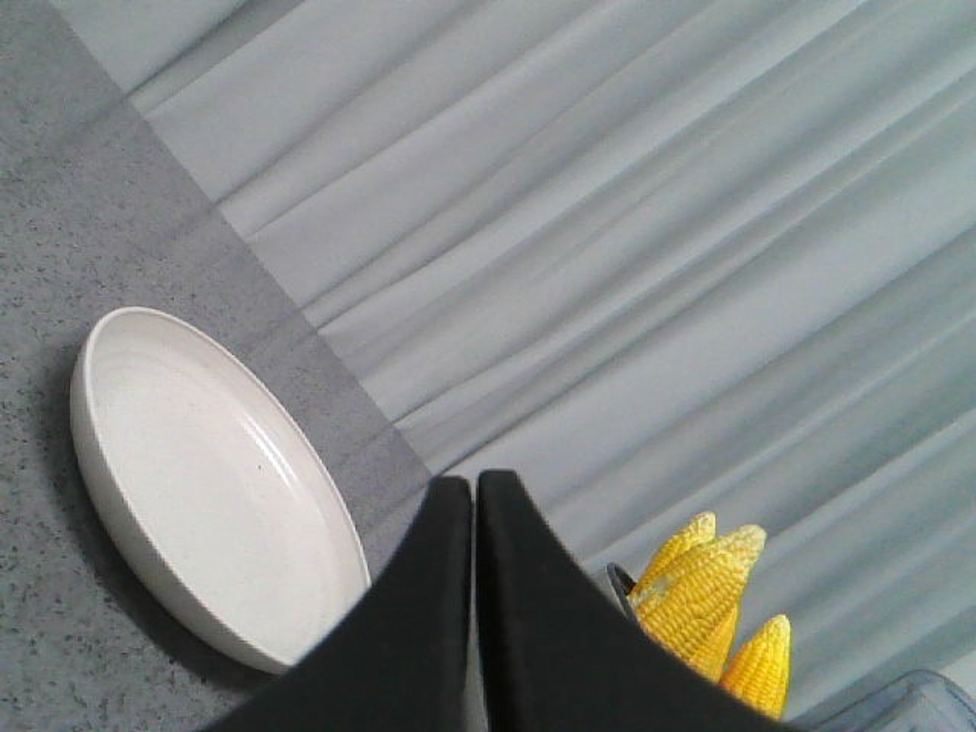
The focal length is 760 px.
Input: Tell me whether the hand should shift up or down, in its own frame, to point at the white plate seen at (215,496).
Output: It's down.
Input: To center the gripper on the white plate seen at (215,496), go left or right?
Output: That's left.
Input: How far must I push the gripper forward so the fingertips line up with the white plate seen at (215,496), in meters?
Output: Roughly 0.223 meters.
